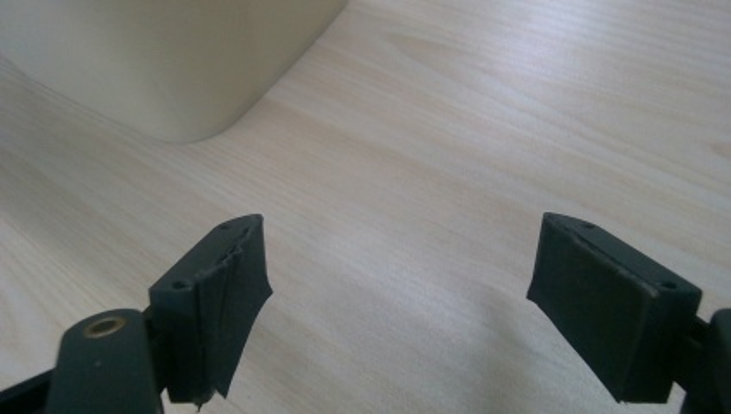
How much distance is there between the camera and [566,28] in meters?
0.186

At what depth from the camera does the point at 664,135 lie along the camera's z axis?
151 millimetres

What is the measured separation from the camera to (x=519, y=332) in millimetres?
117

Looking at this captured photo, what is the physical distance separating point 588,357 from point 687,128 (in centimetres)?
13.1

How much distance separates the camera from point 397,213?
139 mm

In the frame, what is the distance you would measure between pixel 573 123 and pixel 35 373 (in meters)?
0.213

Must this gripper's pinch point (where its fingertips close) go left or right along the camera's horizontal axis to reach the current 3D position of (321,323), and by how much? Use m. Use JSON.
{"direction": "left", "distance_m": 0.023}

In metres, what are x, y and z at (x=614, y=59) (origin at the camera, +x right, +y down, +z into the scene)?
(0.117, -0.069, 0.174)

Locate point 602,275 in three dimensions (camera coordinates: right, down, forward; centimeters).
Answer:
(4.6, 1.3, 7.2)

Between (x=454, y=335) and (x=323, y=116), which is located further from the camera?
(x=323, y=116)

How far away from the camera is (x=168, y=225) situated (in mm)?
141

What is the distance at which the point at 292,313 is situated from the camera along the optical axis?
0.402ft

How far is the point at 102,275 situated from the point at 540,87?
192 mm

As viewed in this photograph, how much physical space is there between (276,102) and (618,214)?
0.145 metres

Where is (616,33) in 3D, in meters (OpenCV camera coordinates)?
(0.123, -0.085, 0.182)

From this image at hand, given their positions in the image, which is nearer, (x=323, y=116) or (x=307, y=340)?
(x=307, y=340)

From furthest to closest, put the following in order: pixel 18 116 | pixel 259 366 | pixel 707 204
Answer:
pixel 18 116 > pixel 707 204 > pixel 259 366

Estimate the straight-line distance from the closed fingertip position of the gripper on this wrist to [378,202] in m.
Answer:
0.030

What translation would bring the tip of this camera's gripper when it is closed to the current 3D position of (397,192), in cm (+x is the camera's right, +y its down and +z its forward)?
(0.4, -1.2, 3.1)

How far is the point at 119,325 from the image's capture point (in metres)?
0.060

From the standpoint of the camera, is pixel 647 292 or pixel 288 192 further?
pixel 288 192

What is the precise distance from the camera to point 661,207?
0.135 metres

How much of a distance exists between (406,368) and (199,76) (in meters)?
0.124

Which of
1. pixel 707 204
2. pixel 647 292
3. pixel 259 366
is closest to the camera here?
pixel 647 292

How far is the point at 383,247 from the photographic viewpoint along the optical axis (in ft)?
0.435

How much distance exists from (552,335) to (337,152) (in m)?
0.101

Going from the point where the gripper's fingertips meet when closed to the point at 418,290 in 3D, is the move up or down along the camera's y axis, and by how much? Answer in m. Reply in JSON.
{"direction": "down", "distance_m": 0.021}
